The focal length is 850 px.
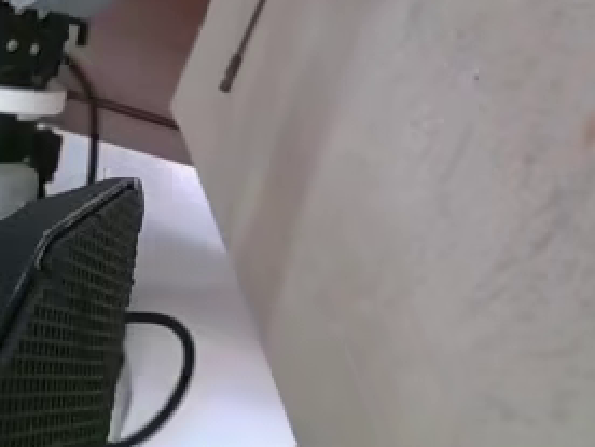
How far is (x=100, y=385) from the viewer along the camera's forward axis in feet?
0.281

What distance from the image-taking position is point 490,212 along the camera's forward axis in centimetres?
22.3

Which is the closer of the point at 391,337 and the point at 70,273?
the point at 70,273

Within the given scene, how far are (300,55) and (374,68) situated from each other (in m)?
0.084

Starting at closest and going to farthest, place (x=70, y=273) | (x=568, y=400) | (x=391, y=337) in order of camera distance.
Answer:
(x=70, y=273), (x=568, y=400), (x=391, y=337)

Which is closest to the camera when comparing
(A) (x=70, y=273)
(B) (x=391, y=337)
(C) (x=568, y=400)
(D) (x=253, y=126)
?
(A) (x=70, y=273)

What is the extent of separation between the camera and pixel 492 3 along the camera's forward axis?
9.68 inches

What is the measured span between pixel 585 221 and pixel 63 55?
0.763ft

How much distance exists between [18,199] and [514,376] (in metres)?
0.224

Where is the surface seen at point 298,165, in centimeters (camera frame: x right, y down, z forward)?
(0.1, -2.5, 36.4)

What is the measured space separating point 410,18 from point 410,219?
79 mm

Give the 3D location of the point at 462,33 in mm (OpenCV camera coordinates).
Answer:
(51, -59, 260)

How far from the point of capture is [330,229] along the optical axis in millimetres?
322

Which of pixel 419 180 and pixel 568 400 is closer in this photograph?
pixel 568 400

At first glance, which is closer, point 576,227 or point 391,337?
point 576,227

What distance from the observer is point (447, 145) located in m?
0.253

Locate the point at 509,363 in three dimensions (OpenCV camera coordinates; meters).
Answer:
(0.049, 0.032, 0.199)

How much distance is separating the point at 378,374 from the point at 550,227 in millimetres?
85

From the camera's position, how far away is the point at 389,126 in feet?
0.968

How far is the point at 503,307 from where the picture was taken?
207 mm

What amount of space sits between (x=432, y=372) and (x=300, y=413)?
0.286 feet

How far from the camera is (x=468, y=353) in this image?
0.713 ft

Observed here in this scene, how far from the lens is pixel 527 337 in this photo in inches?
7.70
